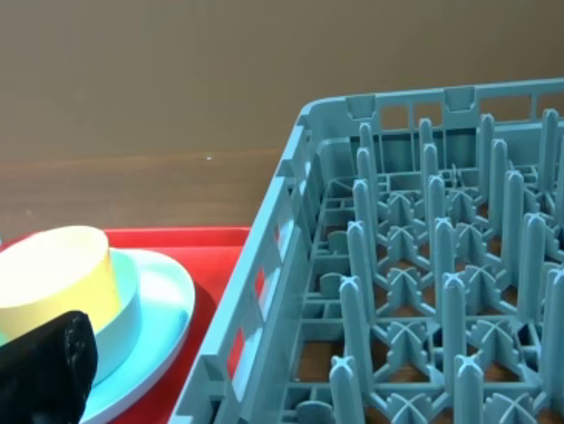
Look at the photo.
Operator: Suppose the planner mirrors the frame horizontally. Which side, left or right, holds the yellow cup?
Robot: Right.
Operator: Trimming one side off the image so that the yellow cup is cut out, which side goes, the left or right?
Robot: Left.
